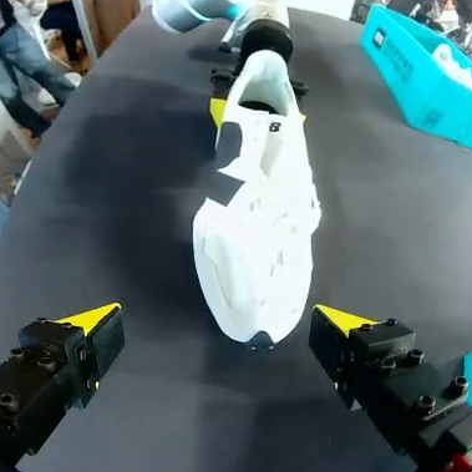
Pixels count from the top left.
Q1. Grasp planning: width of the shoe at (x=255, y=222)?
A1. About 9.8 cm.

